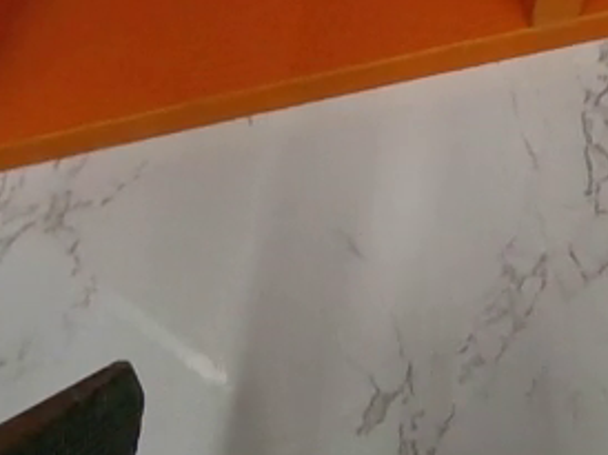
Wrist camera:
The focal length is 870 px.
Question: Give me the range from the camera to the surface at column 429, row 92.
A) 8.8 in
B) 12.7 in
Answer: A

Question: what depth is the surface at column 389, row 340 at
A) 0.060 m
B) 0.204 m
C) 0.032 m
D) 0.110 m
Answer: B

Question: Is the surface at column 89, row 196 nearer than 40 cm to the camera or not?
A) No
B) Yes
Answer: B

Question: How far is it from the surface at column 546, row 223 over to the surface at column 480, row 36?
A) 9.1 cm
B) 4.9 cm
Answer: B

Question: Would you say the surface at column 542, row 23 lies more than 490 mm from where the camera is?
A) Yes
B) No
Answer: B

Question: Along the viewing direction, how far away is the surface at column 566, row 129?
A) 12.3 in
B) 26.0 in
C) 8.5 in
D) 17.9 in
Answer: C

